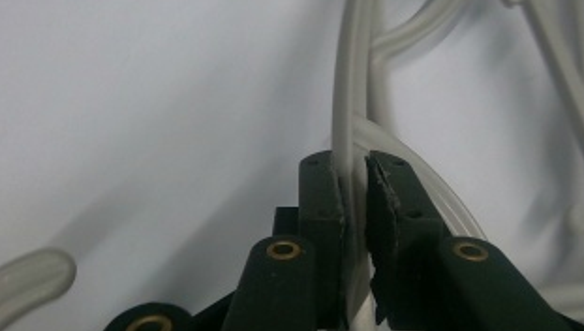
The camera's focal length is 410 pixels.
please estimate depth for the surface at (481, 281)
[cm] Number only.
Answer: 6.4
What is the depth value of the surface at (252, 232), in cm? Number only.
Answer: 14.5
Please give distance of the surface at (87, 87) from the surface at (481, 281). [cm] Number only.
Answer: 16.0
Compute the depth of the surface at (553, 42) in camera coordinates. [cm] Number only.
Answer: 17.1
Could you figure out which of the surface at (46, 32) and the surface at (70, 190) is farther away?
Answer: surface at (46, 32)
What distance separates the surface at (46, 32) from the surface at (553, 42), in cm? Number only.
Answer: 21.9
Between the surface at (70, 190) and the surface at (423, 102), how far is it, in cm? Number only.
Answer: 13.9
What's the range from the camera to the surface at (423, 102), in cm? Number only.
Answer: 16.5
